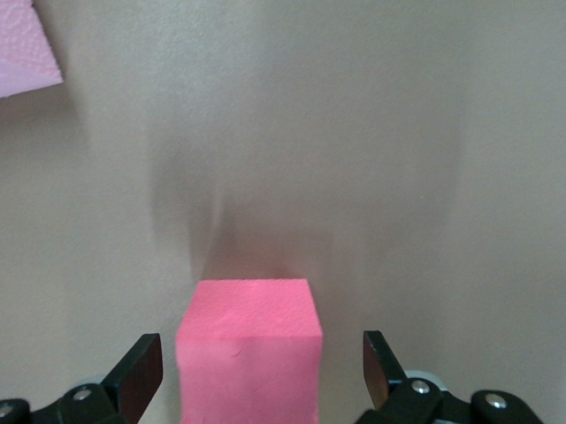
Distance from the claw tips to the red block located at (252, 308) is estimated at 2.0 centimeters.
